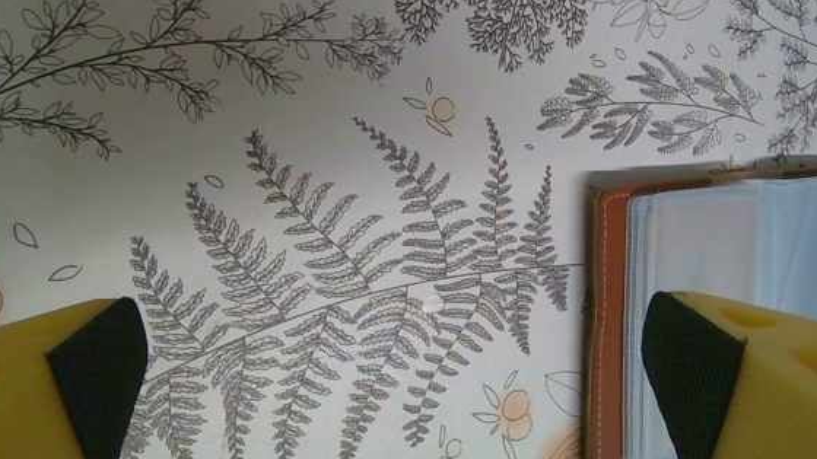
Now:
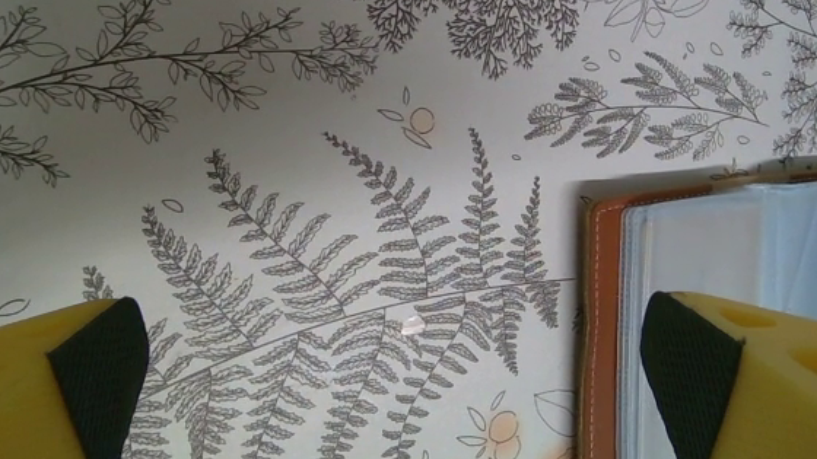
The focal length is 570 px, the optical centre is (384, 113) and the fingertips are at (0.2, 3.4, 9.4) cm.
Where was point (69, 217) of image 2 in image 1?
[119, 190]
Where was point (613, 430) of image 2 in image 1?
[620, 412]
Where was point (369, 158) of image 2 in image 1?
[394, 142]
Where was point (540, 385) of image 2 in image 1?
[551, 365]
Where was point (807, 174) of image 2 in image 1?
[799, 171]
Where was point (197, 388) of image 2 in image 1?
[232, 356]
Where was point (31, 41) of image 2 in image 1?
[90, 24]
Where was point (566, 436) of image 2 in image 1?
[575, 416]
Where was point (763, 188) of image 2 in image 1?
[759, 183]
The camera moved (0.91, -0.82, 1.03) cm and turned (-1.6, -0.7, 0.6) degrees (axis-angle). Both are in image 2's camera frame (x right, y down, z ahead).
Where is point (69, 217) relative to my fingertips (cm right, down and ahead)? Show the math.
Same point in image 1: (119, 190)
Lens distortion: small
Corrected for the turn = (119, 190) rotated by (1.6, 0.7, -0.6) degrees = (129, 176)
Disparity in x = 129 - 69 = 60 px
Pixels from centre = 129 - 384 = -255 px
Depth = (focal length * move right - pixels from centre * move ahead) / disparity = (570 * 0.91 - (-255) * 1.03) / 60 = (518.7 - (-262.65)) / 60 = 781.35 / 60 = 13.0 cm
Right of the camera = (x - centre x) * depth / focal length = (69 - 384) * 13.0 / 570 = -7.2 cm
Down from the camera = (y - centre y) * depth / focal length = (217 - 113) * 13.0 / 570 = 2.4 cm
From the fingertips = (right, down, depth) - fingertips = (-7.2, 2.4, 13.0) - (0.2, 3.4, 9.4) = (-7.4, -1.0, 3.6) cm
If I closed now, would that point be between the fingertips? no
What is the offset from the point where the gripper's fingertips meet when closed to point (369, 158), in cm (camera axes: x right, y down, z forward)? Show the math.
Same point in image 1: (394, 142)
Lens distortion: small
Corrected for the turn = (394, 142) rotated by (1.6, 0.7, -0.6) degrees = (401, 126)
Disparity in x = 401 - 369 = 32 px
Pixels from centre = 401 - 384 = 17 px
Depth = (focal length * move right - pixels from centre * move ahead) / disparity = (570 * 0.91 - 17 * 1.03) / 32 = (518.7 - 17.51) / 32 = 501.19 / 32 = 15.7 cm
Right of the camera = (x - centre x) * depth / focal length = (369 - 384) * 15.7 / 570 = -0.4 cm
Down from the camera = (y - centre y) * depth / focal length = (158 - 113) * 15.7 / 570 = 1.2 cm
From the fingertips = (right, down, depth) - fingertips = (-0.4, 1.2, 15.7) - (0.2, 3.4, 9.4) = (-0.6, -2.2, 6.3) cm
If I closed now, would that point be between the fingertips? no
